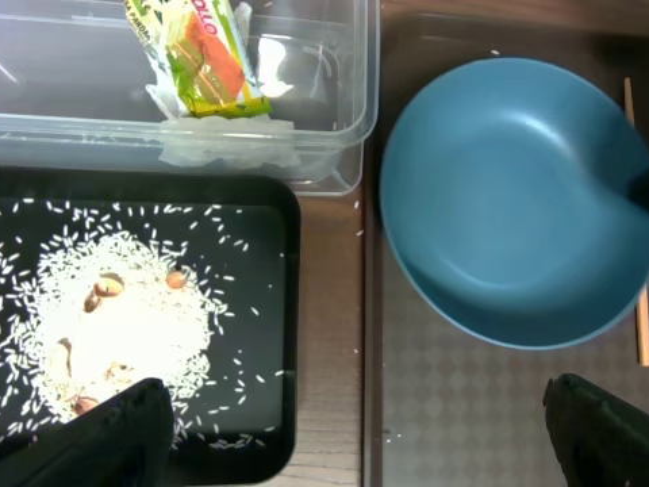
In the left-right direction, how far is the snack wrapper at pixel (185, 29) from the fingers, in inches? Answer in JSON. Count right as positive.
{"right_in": -3.9}

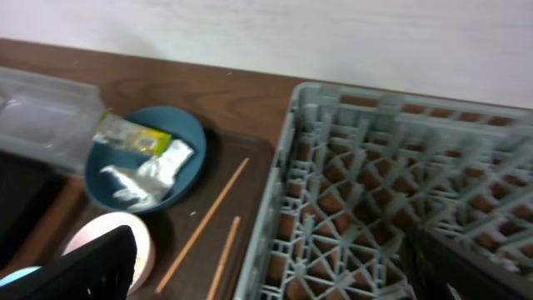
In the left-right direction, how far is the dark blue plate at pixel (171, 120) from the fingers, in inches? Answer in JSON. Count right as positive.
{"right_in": -6.8}

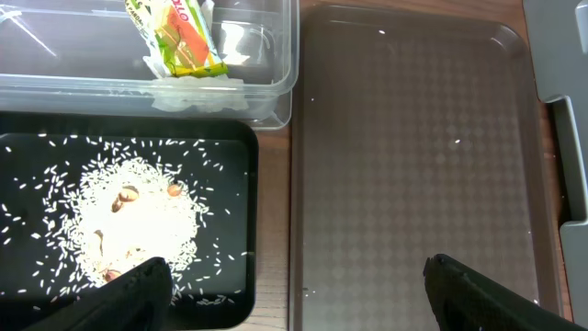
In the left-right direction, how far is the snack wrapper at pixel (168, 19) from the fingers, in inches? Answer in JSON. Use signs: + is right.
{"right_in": -4.2}

